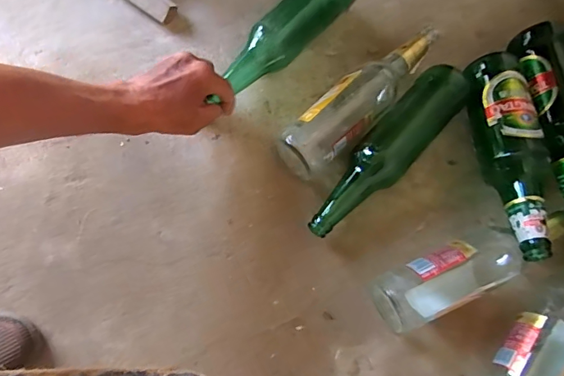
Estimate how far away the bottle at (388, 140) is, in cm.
53.0
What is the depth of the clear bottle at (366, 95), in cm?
54.6
